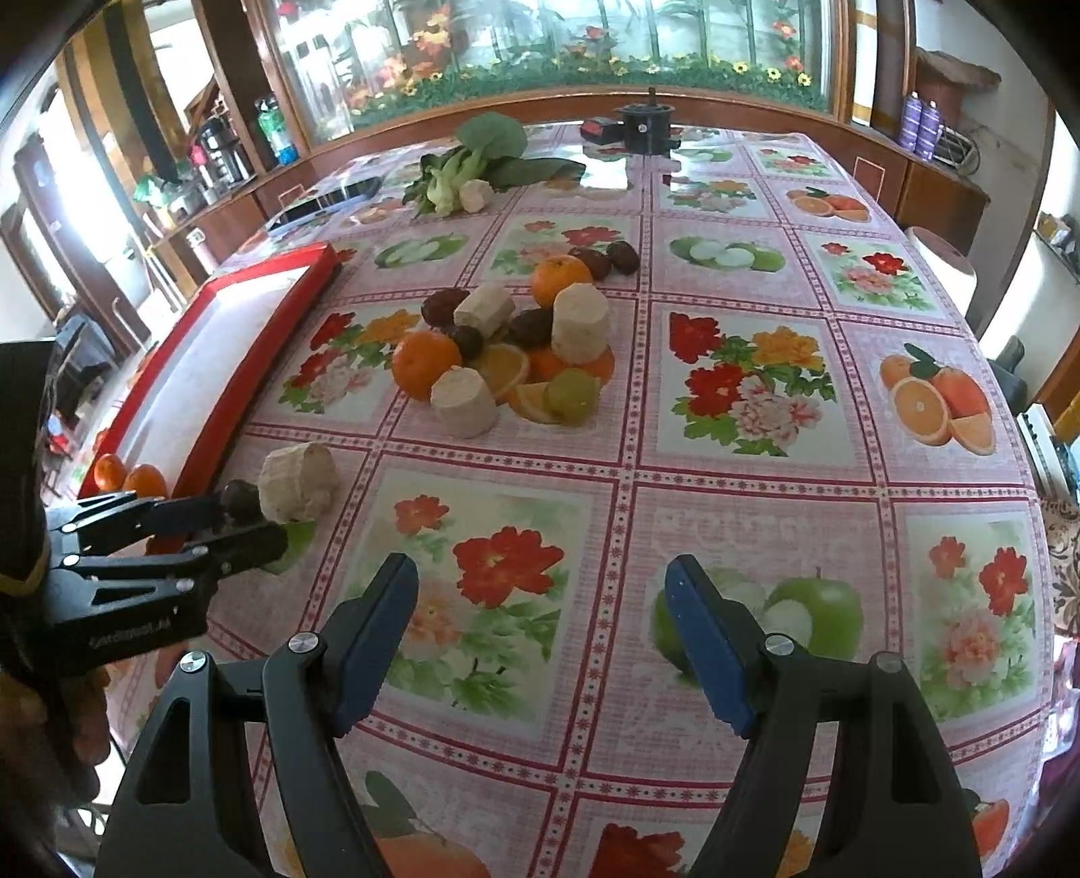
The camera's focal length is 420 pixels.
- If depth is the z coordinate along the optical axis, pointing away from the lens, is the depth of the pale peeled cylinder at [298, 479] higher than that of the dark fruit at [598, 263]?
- no
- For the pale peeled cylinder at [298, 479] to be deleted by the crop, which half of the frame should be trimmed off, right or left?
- left
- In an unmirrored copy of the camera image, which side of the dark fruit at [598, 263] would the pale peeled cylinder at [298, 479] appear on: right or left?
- left
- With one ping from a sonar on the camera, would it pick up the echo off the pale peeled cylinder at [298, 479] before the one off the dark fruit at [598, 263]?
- yes
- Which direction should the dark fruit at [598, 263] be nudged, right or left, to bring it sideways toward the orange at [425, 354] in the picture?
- left
